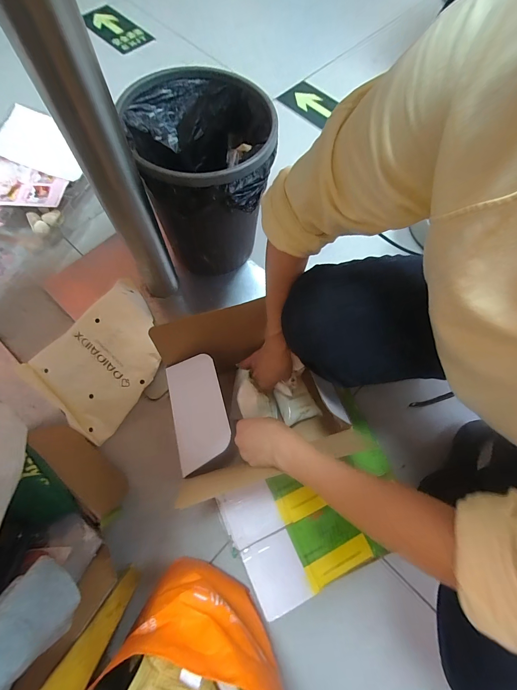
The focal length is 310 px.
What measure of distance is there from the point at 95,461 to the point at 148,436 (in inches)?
4.13

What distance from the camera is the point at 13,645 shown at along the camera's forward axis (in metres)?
0.207

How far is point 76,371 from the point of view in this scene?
2.104ft

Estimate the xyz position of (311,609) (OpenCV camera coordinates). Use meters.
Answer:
(0.098, 0.489, 0.569)

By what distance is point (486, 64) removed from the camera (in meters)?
0.156

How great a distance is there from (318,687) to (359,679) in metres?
0.073

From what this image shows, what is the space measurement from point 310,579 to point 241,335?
0.445m

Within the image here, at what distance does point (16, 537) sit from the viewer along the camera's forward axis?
45.5 cm

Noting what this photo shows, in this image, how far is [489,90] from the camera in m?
0.159

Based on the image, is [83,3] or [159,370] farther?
[83,3]

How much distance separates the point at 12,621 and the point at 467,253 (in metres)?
0.418

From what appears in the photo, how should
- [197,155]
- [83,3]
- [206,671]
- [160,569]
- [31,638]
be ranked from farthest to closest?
[83,3], [197,155], [160,569], [206,671], [31,638]

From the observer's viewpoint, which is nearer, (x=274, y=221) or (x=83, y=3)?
(x=274, y=221)

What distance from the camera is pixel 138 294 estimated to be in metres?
0.705

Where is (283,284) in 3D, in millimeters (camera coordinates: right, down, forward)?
(36, -88, 449)

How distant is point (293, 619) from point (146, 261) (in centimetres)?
72.2

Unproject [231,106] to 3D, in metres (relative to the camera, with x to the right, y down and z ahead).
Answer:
(-0.051, -0.457, 0.591)

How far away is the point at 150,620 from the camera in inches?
16.64

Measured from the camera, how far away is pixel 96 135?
1.324ft

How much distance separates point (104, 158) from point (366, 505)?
539 mm

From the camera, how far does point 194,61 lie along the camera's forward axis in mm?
1229

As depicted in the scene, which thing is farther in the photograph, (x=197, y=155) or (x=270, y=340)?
(x=197, y=155)

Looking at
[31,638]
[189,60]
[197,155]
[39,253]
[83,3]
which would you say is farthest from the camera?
[83,3]
